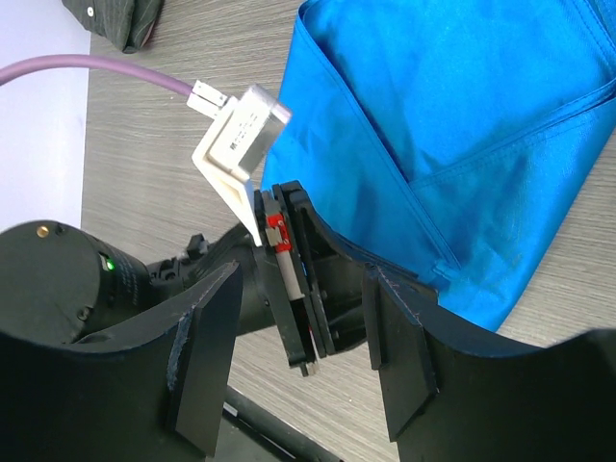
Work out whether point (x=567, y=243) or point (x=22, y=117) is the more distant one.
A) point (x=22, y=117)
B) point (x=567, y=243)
A
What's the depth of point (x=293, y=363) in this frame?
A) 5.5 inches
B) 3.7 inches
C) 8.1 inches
C
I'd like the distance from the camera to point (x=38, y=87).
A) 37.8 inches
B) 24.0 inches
B
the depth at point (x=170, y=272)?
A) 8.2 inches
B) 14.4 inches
A
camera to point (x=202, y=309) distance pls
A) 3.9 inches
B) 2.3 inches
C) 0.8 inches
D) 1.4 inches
A
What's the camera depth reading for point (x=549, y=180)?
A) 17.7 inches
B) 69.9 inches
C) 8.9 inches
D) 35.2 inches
C
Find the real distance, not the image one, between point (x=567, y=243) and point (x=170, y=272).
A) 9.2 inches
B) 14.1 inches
A
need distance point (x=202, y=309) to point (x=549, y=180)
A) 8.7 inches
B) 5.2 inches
A
